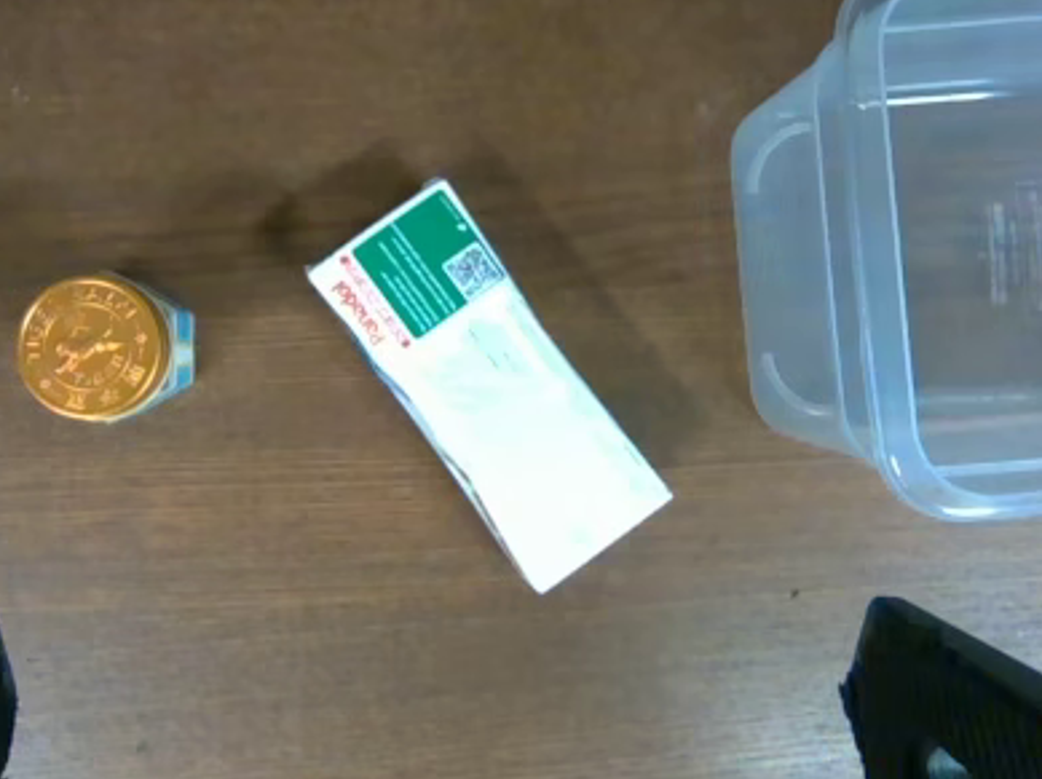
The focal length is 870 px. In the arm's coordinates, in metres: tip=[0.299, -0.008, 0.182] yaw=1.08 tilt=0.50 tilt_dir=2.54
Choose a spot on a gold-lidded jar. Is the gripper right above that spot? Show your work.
Gold-lidded jar: pixel (105, 335)
Where the gripper would land: (403, 464)
Error right in the picture ≈ -0.081 m
Error up in the picture ≈ 0.039 m
Picture right, in the arm's axes = (cos(yaw), sin(yaw)) = (cos(1.08), sin(1.08)) = (0.471, 0.882)
Picture up, in the arm's axes = (-sin(yaw), cos(yaw)) = (-0.882, 0.471)
Move = error right · picture right + error up · picture up = -0.081 · (0.471, 0.882) + 0.039 · (-0.882, 0.471) = (-0.073, -0.053) m
New position = tip + move = (0.299, -0.008) + (-0.073, -0.053) = (0.226, -0.061) m
Length of the move = √((-0.073)² + (-0.053)²) = 0.090 m
Lined up (within 0.02 m)? 0.090 ≥ 0.02, so no
